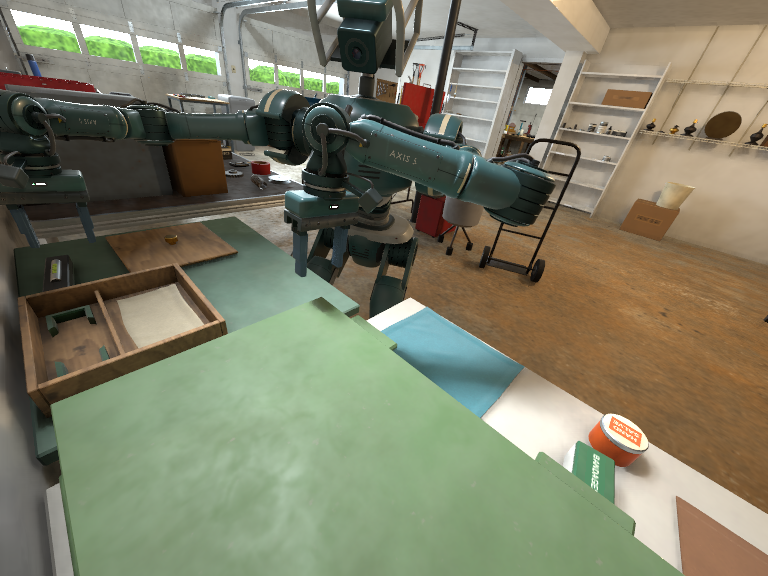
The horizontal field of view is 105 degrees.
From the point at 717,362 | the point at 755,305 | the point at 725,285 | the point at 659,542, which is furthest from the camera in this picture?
the point at 725,285

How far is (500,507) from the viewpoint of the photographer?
26.4 centimetres

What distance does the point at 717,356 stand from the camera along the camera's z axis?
76.55 inches

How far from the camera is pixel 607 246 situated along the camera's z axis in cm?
360.6

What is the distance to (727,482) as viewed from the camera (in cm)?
120.3

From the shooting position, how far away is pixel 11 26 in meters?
3.756

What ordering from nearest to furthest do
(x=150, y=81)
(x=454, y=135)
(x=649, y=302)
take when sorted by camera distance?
(x=454, y=135), (x=649, y=302), (x=150, y=81)

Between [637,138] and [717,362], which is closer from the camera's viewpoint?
[717,362]

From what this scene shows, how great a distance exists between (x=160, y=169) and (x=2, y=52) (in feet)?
18.758

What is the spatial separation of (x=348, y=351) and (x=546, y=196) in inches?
14.26

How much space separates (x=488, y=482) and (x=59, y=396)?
0.535 m

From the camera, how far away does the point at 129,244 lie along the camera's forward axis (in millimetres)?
757

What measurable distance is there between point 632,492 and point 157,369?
2.114 feet

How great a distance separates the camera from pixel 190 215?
3.376 ft

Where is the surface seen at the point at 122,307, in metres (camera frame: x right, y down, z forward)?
(-0.499, 0.037, 0.560)

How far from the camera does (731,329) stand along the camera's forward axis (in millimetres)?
2272

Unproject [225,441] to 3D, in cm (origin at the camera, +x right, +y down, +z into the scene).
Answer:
(-15.2, 14.7, 28.1)

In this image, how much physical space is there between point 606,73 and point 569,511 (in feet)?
19.012

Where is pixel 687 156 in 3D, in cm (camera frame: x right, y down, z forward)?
(413.8, -179.3, 400.2)

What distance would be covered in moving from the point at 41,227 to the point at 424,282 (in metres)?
1.931

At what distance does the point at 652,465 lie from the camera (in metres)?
0.451

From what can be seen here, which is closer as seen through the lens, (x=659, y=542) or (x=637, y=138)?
(x=659, y=542)

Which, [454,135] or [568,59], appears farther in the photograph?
[568,59]
